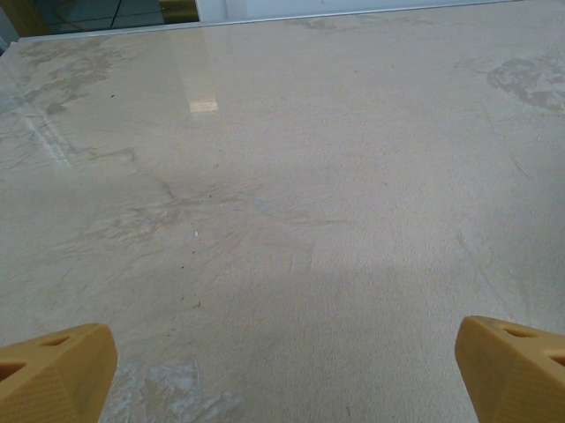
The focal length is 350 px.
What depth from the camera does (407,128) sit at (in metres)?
0.246

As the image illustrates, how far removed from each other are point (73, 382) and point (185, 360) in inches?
3.25

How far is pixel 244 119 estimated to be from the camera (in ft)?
0.863

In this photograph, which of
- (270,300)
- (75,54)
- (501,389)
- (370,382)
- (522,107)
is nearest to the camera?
(501,389)

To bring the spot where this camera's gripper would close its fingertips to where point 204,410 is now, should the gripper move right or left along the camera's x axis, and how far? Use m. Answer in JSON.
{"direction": "left", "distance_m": 0.032}

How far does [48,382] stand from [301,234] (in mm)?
140

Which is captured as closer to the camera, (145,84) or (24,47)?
(145,84)

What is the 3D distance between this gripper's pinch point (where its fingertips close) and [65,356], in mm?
51

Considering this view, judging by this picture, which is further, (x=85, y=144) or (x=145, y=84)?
(x=145, y=84)

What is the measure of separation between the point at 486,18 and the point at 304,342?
1.238ft

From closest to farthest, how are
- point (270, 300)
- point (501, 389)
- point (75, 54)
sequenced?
point (501, 389) → point (270, 300) → point (75, 54)

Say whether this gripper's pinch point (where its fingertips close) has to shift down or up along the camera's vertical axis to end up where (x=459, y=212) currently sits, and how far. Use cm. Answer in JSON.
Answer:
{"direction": "up", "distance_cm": 3.2}

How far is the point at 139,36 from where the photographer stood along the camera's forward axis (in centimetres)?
36.4

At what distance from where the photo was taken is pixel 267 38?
0.344m

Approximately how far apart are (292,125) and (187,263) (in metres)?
0.129

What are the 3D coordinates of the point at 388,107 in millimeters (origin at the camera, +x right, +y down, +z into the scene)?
(84, -78, 262)

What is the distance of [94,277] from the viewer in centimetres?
18.4

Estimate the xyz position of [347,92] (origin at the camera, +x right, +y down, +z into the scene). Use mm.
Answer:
(55, -95, 278)

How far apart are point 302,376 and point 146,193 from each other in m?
0.145

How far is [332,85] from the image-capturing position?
0.933ft

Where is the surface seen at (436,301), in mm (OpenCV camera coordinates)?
(76, 45, 165)

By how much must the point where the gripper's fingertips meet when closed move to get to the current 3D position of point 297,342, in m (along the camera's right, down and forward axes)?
(0.008, 0.027, 0.063)

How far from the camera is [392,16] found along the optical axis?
1.186 ft

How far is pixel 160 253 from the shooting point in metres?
0.191

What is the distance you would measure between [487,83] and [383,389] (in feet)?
0.837

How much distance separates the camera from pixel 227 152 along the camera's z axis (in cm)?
24.1

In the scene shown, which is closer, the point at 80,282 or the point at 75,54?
the point at 80,282
